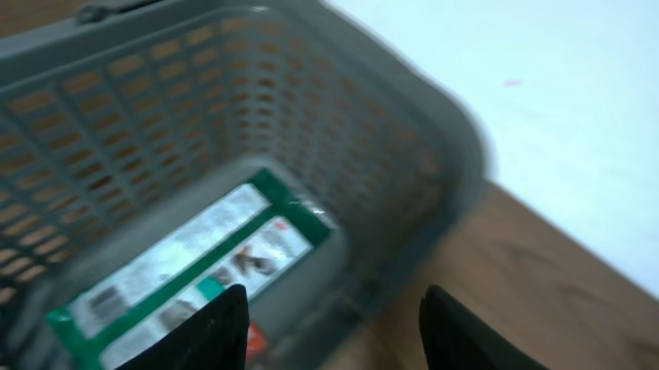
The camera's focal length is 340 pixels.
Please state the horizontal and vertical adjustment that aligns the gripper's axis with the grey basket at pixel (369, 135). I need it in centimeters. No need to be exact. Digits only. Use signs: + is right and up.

3, -2

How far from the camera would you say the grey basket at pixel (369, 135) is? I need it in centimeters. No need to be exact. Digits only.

31

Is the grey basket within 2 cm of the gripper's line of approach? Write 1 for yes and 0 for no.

0

